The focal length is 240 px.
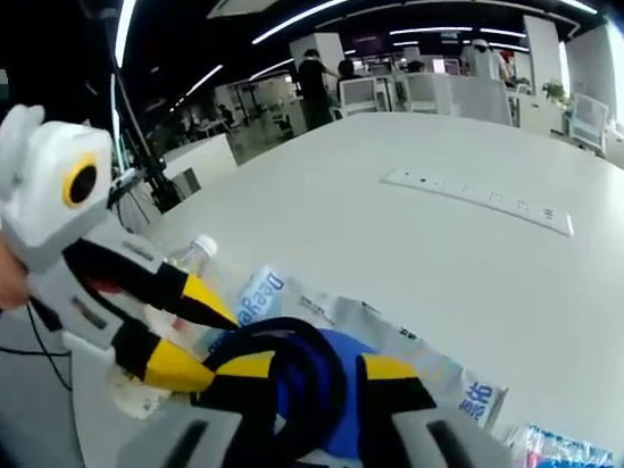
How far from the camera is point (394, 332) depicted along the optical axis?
146mm

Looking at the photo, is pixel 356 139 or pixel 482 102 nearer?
pixel 356 139

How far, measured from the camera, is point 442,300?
0.17 meters

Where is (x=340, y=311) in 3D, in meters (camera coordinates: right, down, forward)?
(0.022, 0.059, 0.173)

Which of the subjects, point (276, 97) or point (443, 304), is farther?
point (276, 97)

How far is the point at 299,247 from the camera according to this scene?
27.2 cm

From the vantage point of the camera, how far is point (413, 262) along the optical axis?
0.21 m

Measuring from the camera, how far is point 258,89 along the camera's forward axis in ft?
15.05

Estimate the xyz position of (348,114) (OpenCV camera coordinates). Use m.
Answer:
(0.404, -1.361, 2.434)

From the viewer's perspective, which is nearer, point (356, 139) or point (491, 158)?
point (491, 158)

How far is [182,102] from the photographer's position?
162.45 inches

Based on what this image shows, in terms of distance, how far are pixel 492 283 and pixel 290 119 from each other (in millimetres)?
4468

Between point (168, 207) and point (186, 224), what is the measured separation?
29.5 centimetres

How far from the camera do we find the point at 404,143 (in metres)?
0.48

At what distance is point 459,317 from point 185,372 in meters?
0.19

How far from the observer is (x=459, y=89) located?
871mm

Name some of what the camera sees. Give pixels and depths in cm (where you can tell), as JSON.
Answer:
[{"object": "bottle", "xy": [184, 259], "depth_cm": 23.7}, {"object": "blue packet", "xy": [565, 458]}, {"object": "black band", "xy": [306, 367]}]

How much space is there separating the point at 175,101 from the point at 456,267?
579.3 centimetres
